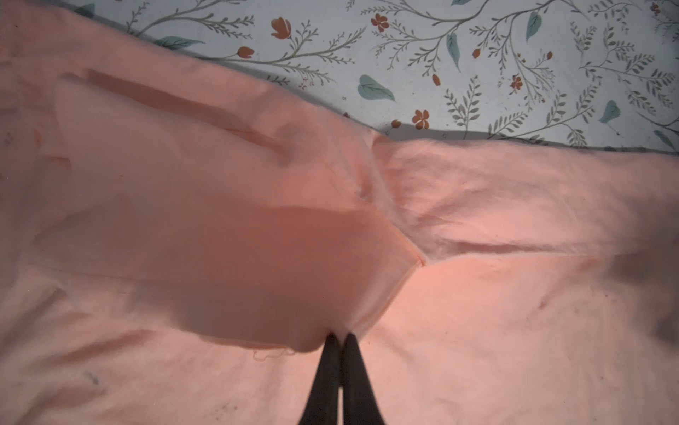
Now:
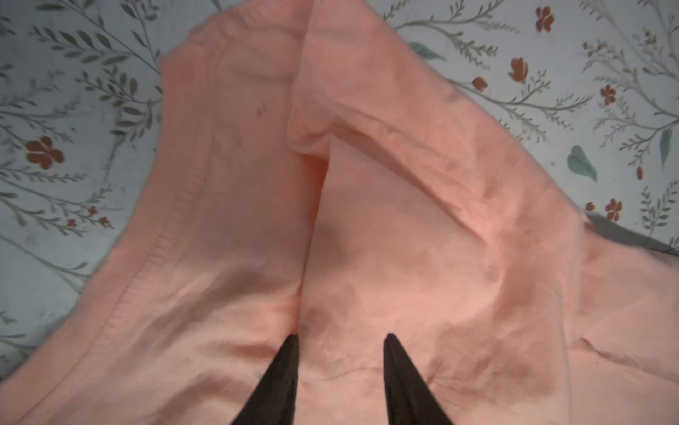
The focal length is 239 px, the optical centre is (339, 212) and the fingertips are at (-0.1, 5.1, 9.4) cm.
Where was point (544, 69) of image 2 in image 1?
[307, 19]
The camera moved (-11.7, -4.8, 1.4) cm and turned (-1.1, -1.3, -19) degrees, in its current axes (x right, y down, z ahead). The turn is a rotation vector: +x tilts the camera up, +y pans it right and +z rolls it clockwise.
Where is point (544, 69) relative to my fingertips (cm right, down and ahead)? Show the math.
In image 1: (307, 19)
Lens distortion: small
With the camera's turn undone = (307, 19) rotated by (1.1, 1.3, 19) degrees = (378, 12)
Disparity in x = 378 - 544 = -166 px
Pixels from centre = 378 - 339 = 39 px
Depth = (focal length * move right - pixels from centre * move ahead) / disparity = (239 * (-11.7) - 39 * 1.4) / (-166) = (-2796.3 - 54.6) / (-166) = -2850.9 / (-166) = 17.2 cm
Right of the camera: about 14.8 cm
Down from the camera: about -9.7 cm
From the fingertips = (right, down, depth) - fingertips = (14.8, -9.7, 17.2) - (-0.1, 5.1, 9.4) = (14.9, -14.8, 7.8) cm
Is that point where the fingertips would close? no
